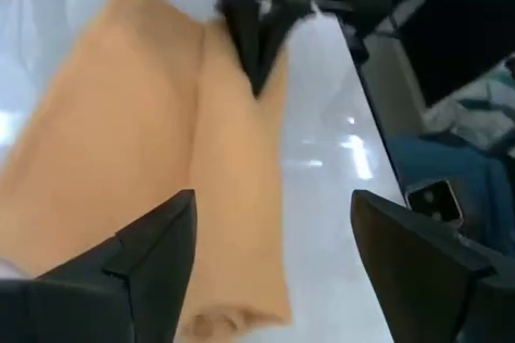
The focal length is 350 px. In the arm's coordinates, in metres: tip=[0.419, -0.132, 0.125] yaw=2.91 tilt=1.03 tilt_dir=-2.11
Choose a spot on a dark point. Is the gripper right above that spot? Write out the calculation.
Dark point: pixel (258, 61)
Where the gripper would land: (159, 300)
Offset right in the picture ≈ 0.041 m
Offset up in the picture ≈ 0.175 m
Picture right, in the arm's axes = (cos(yaw), sin(yaw)) = (cos(2.91), sin(2.91)) = (-0.973, 0.230)
Picture up, in the arm's axes = (-sin(yaw), cos(yaw)) = (-0.230, -0.973)
Move = offset right × picture right + offset up × picture up = 0.041 × (-0.973, 0.230) + 0.175 × (-0.230, -0.973) = (-0.080, -0.161) m
Target = tip + move = (0.419, -0.132) + (-0.080, -0.161) = (0.339, -0.293) m
Length of the move = √((-0.080)² + (-0.161)²) = 0.180 m
Lined up (within 0.02 m)? 0.180 ≥ 0.02, so no
